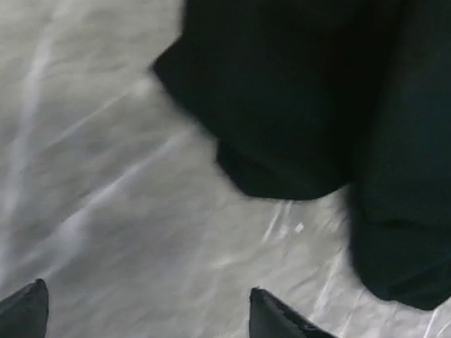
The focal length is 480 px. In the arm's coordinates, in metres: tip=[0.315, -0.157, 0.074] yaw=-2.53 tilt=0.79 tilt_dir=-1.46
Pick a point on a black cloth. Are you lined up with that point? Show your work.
Black cloth: pixel (364, 63)
Where the gripper would land if it went straight down: (88, 253)
Gap right in the image ≈ 0.121 m
Gap up in the image ≈ 0.084 m
Image right, in the arm's axes = (cos(yaw), sin(yaw)) = (cos(-2.53), sin(-2.53)) = (-0.819, -0.574)
Image up, in the arm's axes = (-sin(yaw), cos(yaw)) = (0.574, -0.819)
Move = gap right × image right + gap up × image up = 0.121 × (-0.819, -0.574) + 0.084 × (0.574, -0.819) = (-0.051, -0.138) m
Goal = tip + move = (0.315, -0.157) + (-0.051, -0.138) = (0.264, -0.295) m
Distance to move = √((-0.051)² + (-0.138)²) = 0.147 m
Lined up (within 0.02 m)? 0.147 ≥ 0.02, so no
